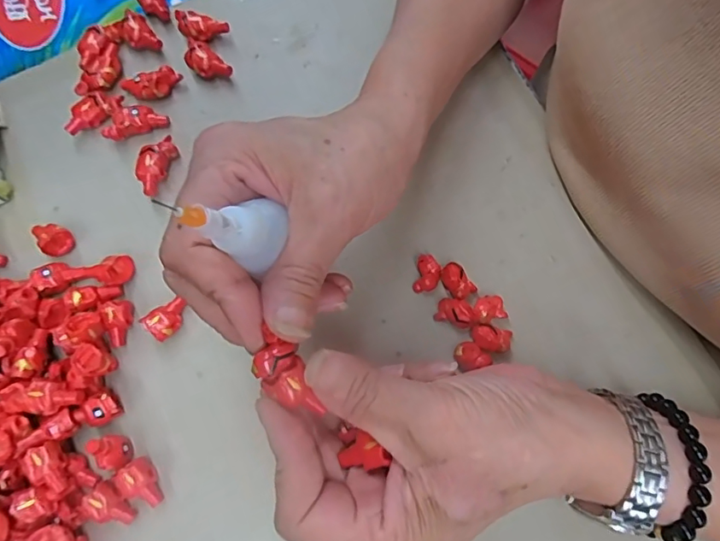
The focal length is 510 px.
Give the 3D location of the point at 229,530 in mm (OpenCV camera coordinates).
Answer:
(-64, 130, 269)

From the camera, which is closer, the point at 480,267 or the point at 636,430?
the point at 636,430

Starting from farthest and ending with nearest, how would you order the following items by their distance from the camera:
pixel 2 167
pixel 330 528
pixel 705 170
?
pixel 2 167 > pixel 705 170 > pixel 330 528

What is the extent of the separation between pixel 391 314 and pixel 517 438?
4.70 inches

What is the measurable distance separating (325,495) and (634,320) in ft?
0.626

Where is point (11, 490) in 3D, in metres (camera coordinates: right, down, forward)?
(-0.165, 0.105, 0.269)

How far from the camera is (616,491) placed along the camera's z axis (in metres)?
0.188

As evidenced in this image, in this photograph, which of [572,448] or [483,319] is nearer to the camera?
[572,448]

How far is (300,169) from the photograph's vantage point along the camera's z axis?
0.189 m

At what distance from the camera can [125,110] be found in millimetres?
328

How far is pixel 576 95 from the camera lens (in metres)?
0.250

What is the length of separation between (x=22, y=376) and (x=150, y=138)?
0.151 meters

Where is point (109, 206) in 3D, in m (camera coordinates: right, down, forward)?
(-0.149, -0.039, 0.325)

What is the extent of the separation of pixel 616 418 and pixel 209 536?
205 mm

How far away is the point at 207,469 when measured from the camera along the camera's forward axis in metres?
0.280

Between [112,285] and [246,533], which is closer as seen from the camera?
[246,533]

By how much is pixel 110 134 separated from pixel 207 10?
0.348 feet

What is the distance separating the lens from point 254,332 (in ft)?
0.620

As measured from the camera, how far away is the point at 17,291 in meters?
0.300

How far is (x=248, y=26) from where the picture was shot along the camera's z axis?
0.344 meters

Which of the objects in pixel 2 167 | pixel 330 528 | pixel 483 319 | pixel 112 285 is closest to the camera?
pixel 330 528

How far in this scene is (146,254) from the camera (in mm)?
312

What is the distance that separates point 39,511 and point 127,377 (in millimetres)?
69
